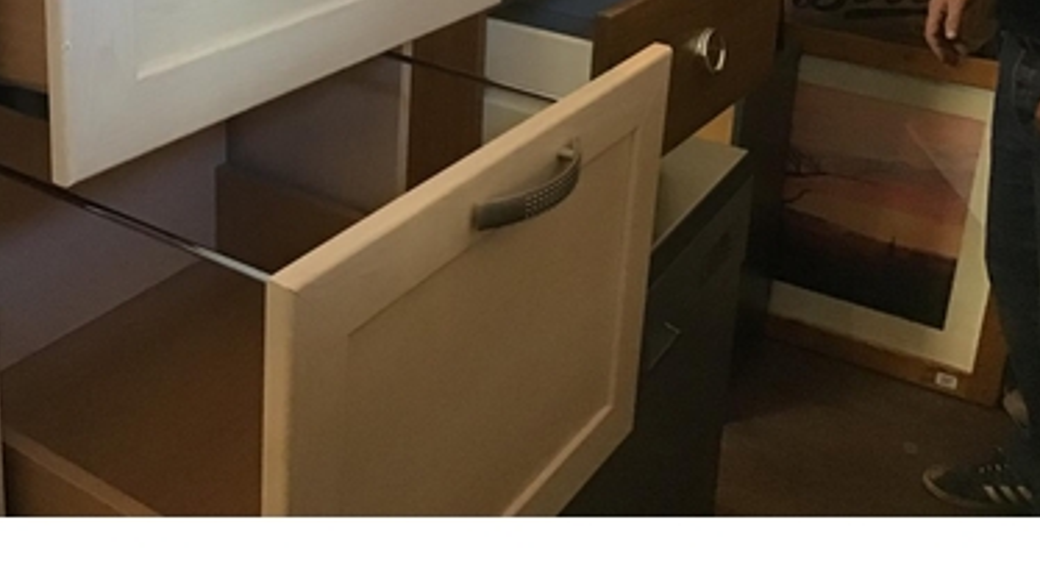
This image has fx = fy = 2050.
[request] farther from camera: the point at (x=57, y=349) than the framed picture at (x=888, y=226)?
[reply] Nope.
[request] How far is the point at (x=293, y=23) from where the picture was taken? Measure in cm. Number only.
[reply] 181.8
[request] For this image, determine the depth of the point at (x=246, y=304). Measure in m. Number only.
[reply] 2.283
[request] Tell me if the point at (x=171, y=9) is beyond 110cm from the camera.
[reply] Yep.
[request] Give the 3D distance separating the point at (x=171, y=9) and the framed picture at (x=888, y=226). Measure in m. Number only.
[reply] 1.555
